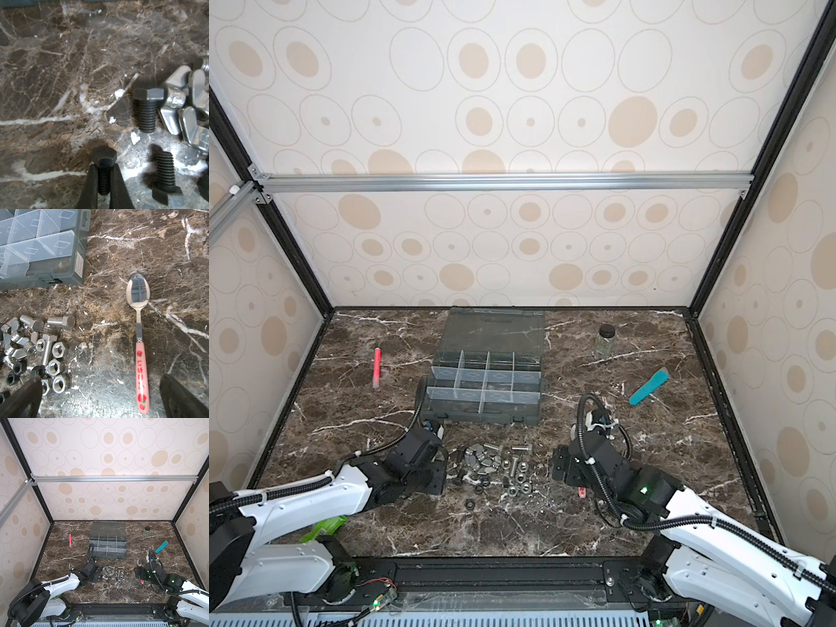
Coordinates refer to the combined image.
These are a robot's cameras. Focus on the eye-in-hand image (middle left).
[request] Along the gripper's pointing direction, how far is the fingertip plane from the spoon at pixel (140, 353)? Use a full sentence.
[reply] Only counting the approach direction, the spoon at pixel (140, 353) is forward of the fingertip plane by 6.7 centimeters.
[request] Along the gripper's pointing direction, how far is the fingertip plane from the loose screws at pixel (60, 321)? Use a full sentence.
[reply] Only counting the approach direction, the loose screws at pixel (60, 321) is forward of the fingertip plane by 13.0 centimeters.
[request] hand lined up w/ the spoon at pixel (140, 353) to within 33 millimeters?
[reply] No
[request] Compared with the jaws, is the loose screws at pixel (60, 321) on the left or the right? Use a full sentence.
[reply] Relative to my fingers, the loose screws at pixel (60, 321) is on my left.
